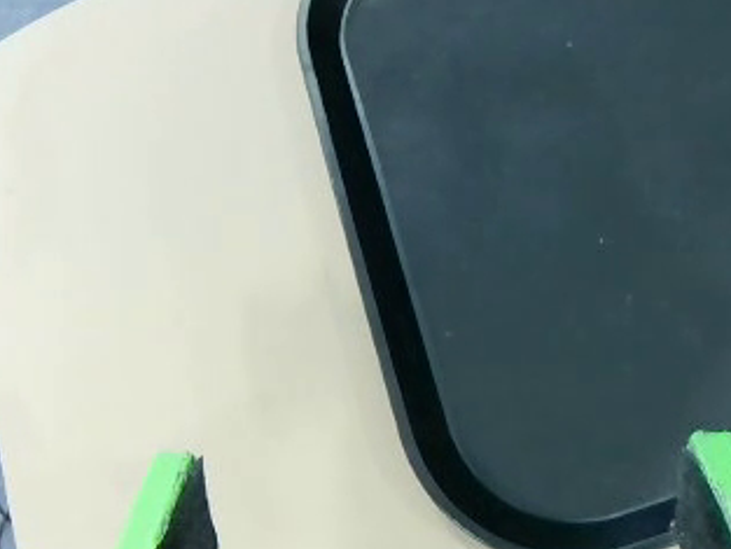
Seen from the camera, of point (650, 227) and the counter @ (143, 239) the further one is the counter @ (143, 239).
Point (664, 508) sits 25.5 cm from the camera.
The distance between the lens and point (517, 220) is 29.2 cm.
